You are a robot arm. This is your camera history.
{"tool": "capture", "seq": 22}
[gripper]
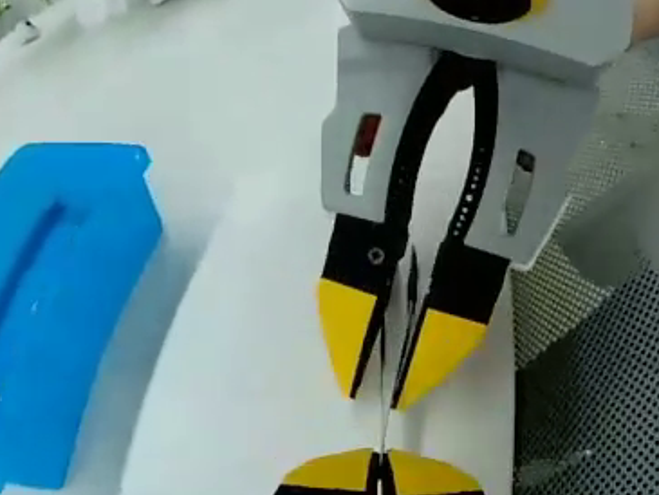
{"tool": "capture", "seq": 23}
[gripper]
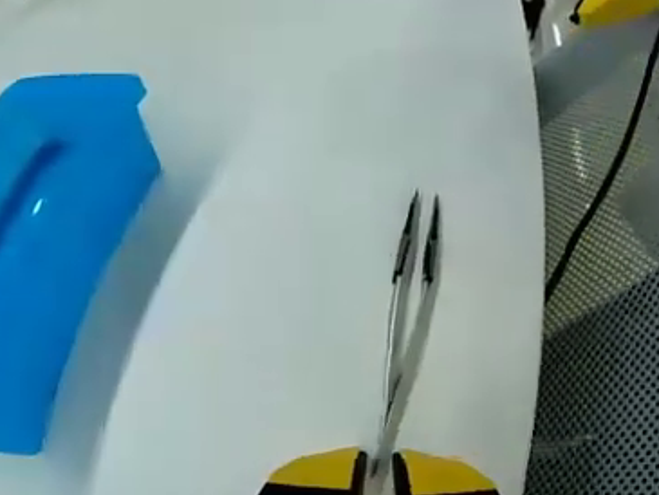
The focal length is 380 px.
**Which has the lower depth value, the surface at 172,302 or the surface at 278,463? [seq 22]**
the surface at 278,463

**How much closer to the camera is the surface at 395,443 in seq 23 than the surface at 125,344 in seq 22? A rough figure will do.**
42mm

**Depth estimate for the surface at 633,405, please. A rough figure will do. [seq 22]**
121mm

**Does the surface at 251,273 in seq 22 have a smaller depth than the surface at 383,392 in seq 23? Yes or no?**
no

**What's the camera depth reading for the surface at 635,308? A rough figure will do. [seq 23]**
139mm

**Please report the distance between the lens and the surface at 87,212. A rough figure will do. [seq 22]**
212mm

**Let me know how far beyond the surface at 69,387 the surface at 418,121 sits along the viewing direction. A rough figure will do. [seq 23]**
70mm

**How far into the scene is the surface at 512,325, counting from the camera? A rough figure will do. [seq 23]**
143mm

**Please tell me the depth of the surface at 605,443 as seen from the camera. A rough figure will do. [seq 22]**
123mm

